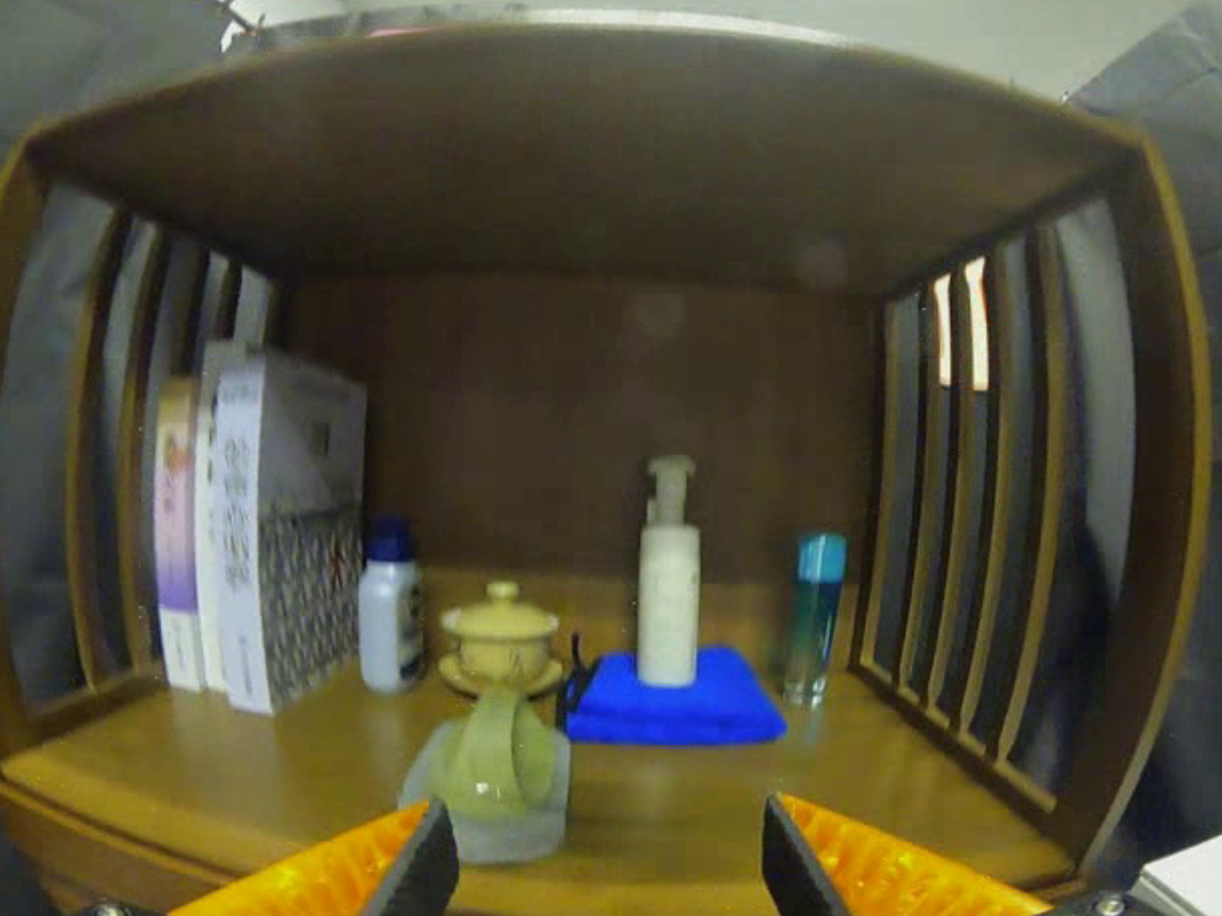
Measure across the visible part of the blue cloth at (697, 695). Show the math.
Real span ≈ 12.0 cm
Edge pixels: (582, 695), (766, 695)
Apparent span = 766 - 582 = 184 px
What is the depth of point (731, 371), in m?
0.52
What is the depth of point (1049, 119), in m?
0.17
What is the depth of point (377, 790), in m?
0.29
